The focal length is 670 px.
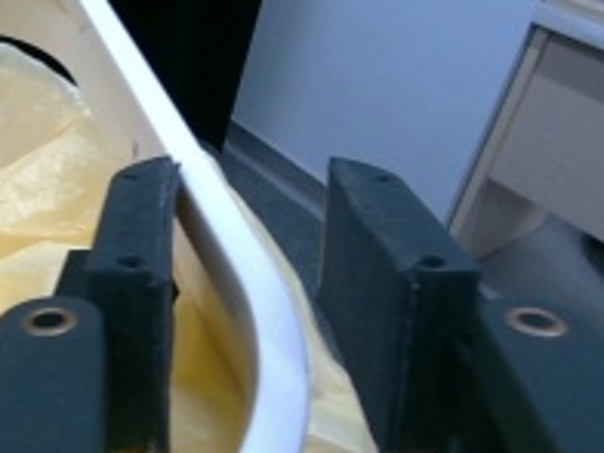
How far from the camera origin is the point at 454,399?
8.6 cm

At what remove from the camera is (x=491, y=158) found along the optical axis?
60.93 inches

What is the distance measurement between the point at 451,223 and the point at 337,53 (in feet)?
1.66

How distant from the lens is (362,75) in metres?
1.68

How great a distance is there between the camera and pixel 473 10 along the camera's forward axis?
1.44 m

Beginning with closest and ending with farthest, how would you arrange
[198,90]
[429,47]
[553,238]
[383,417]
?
[383,417], [429,47], [198,90], [553,238]

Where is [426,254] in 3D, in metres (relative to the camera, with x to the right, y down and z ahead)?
(0.015, 0.003, 0.085)

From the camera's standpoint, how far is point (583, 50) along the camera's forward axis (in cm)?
135.1

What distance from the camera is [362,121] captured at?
1.72 meters

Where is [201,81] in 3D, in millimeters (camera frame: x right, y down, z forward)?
(-253, -365, 1648)

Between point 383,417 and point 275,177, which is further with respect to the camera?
point 275,177

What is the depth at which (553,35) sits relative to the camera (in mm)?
1381

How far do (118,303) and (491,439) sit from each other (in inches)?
1.73

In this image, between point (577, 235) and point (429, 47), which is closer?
point (429, 47)

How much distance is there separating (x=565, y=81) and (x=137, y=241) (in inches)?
56.74

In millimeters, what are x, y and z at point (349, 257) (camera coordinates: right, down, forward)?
(6, 4, 98)

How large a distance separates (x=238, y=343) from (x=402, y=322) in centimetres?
3.4

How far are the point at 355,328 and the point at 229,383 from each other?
28 millimetres

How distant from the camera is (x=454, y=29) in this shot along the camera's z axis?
148.2 cm

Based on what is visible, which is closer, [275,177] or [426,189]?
[426,189]

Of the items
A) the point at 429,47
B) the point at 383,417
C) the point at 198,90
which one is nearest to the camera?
the point at 383,417

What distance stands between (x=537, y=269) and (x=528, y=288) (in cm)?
10.2

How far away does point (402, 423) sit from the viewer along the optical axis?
8.8cm
